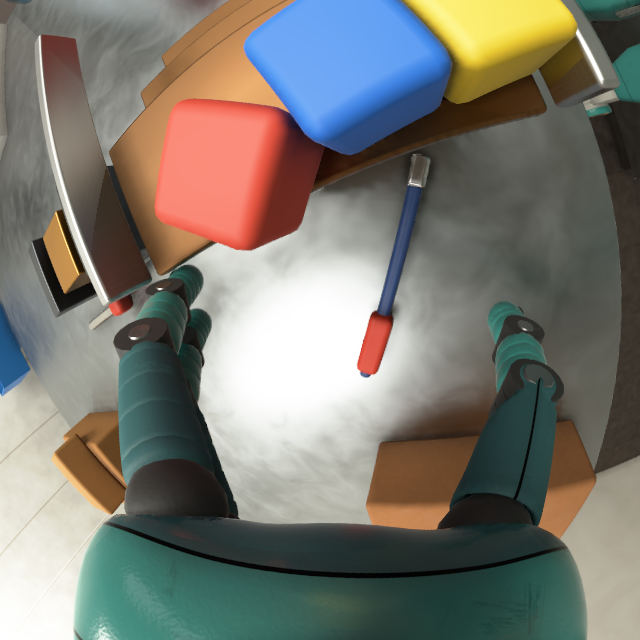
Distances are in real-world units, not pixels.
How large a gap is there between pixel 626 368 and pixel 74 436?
192.3 cm

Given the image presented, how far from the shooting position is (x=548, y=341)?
0.184m

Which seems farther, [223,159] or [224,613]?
[223,159]

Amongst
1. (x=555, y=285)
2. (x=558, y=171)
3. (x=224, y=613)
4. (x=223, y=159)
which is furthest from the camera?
(x=555, y=285)

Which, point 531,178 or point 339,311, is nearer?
point 531,178

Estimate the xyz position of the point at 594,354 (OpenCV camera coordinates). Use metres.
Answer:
(0.232, 0.029, 0.172)

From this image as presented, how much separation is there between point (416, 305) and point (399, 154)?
0.147 m

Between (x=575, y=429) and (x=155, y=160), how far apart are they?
13.92 inches

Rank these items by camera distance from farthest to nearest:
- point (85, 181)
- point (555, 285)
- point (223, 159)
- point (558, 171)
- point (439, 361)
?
point (439, 361)
point (555, 285)
point (558, 171)
point (85, 181)
point (223, 159)

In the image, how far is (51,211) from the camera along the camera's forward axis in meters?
0.294

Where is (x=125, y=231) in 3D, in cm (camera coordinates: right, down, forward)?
(-8.6, -3.9, 10.7)

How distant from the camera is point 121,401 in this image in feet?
0.174

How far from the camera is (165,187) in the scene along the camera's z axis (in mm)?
60

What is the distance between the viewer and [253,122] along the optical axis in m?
0.049

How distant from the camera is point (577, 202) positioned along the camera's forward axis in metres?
0.137

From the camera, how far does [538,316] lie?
18.0 centimetres

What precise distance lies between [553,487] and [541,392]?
183 millimetres

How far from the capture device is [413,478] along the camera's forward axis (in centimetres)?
21.7

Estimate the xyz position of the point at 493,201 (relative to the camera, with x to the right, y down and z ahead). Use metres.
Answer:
(0.114, -0.078, 0.160)

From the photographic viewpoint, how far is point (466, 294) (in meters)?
0.192

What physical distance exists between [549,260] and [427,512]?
0.210 meters

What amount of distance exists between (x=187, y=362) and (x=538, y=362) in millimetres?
122

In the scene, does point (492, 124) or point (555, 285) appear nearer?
point (492, 124)
